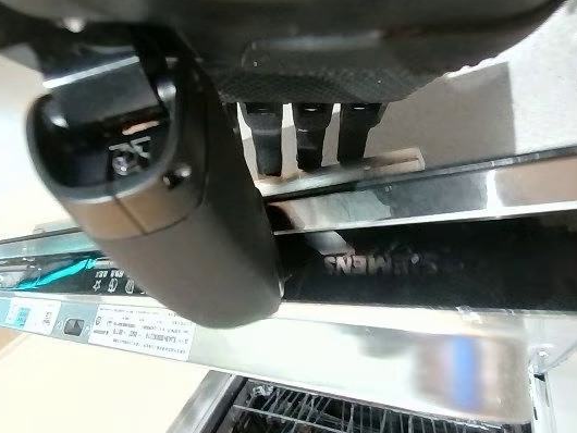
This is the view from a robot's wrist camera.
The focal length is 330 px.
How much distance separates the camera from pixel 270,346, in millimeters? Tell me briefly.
From the lens, pixel 270,346 is about 124mm away.
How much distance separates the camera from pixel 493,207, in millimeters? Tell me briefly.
From the lens, pixel 493,207 is about 84mm away.
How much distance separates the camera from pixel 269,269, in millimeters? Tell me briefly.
From the lens, pixel 269,269 is about 87mm away.
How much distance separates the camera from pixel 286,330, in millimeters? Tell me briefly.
From the lens, pixel 286,330 is about 123mm away.
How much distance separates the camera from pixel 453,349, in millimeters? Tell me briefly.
From the lens, pixel 453,349 is about 94mm away.
